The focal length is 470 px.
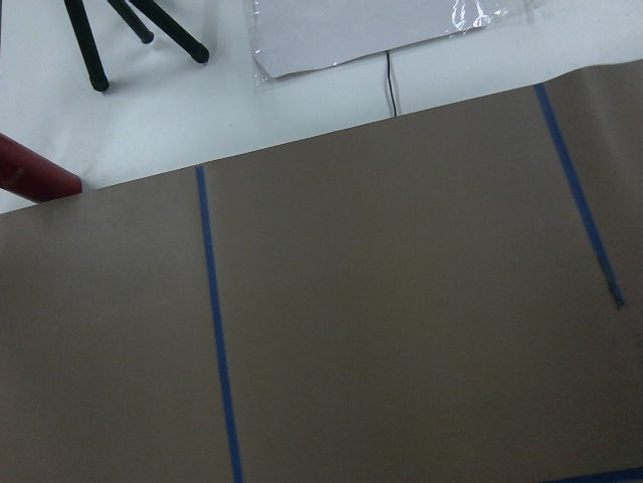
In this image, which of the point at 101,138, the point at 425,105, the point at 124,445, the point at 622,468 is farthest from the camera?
the point at 101,138

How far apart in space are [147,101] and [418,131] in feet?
1.491

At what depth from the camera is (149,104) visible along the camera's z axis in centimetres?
74.0

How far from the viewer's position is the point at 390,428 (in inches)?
17.94

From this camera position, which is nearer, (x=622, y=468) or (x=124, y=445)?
(x=622, y=468)

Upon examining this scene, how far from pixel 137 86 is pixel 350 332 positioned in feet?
1.796

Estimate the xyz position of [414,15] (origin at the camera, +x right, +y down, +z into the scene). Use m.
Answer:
(0.134, -0.332, 0.679)

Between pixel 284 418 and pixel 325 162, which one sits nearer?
pixel 284 418

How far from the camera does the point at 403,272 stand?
0.491 meters

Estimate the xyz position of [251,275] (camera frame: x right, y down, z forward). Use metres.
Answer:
(-0.078, 0.035, 0.522)

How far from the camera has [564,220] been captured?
1.554 ft

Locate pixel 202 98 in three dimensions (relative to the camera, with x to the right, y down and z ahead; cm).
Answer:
(-18.5, -22.6, 72.2)

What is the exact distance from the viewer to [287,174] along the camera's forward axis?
543mm

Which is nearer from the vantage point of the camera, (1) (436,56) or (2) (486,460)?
(2) (486,460)

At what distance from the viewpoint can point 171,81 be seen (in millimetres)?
742

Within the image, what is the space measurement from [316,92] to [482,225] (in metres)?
0.329

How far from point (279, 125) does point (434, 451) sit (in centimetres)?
47.1

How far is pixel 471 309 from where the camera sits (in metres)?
0.470

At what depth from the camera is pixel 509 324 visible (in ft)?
1.507

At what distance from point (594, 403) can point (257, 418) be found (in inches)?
12.71

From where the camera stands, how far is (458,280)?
47.9 cm

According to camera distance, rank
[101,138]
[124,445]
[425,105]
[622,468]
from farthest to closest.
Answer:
1. [101,138]
2. [425,105]
3. [124,445]
4. [622,468]

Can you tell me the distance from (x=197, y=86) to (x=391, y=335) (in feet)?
1.640
